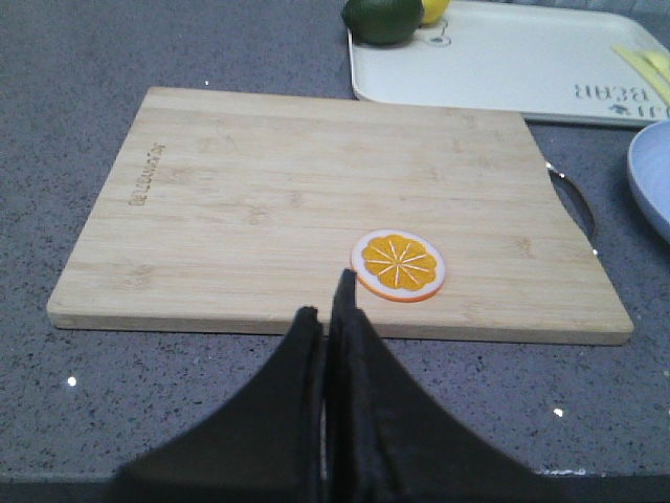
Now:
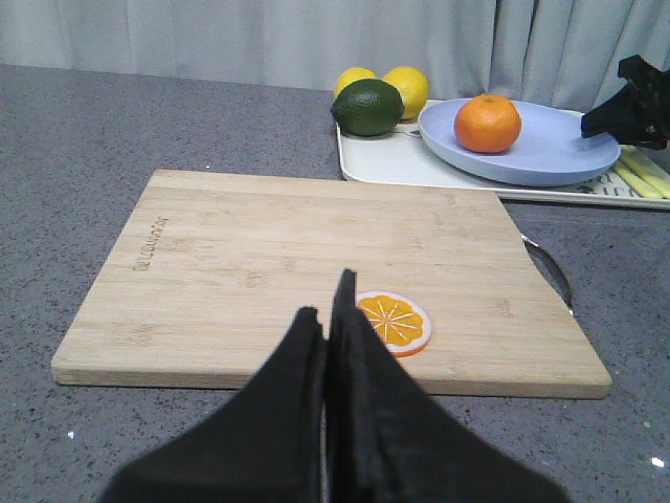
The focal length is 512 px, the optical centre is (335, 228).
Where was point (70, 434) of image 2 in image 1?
[70, 381]
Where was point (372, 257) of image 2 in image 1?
[384, 190]
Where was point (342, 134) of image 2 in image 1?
[354, 43]
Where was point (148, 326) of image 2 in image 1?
[146, 267]
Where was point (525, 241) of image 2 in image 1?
[549, 171]
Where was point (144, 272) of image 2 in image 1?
[141, 207]
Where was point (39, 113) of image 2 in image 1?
[23, 20]
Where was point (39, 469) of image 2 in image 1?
[40, 418]
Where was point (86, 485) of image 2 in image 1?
[88, 434]
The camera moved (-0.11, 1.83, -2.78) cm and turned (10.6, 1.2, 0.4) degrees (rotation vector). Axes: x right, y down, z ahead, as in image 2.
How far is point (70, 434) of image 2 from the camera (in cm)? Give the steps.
Same point in image 1: (70, 381)
Lens distortion: small
With the camera's turn undone = (70, 381) rotated by (-10.6, -1.2, -0.4) degrees = (36, 496)
Parallax in y = 496 - 434 = 62 px
Pixels from centre = 496 - 228 = 268 px
Depth = (focal length × move down - pixels from centre × move ahead) / parallax = (512 × 1.83 - 268 × (-2.78)) / 62 = (936.96 - (-745.04)) / 62 = 1682 / 62 = 27.1 cm
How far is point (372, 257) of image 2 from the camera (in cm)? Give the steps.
Same point in image 1: (384, 190)
Lens distortion: small
With the camera's turn undone = (384, 190) rotated by (-10.6, -1.2, -0.4) degrees = (373, 285)
Parallax in y = 285 - 257 = 28 px
Pixels from centre = 285 - 228 = 57 px
Depth = (focal length × move down - pixels from centre × move ahead) / parallax = (512 × 1.83 - 57 × (-2.78)) / 28 = (936.96 - (-158.46)) / 28 = 1095.42 / 28 = 39.1 cm
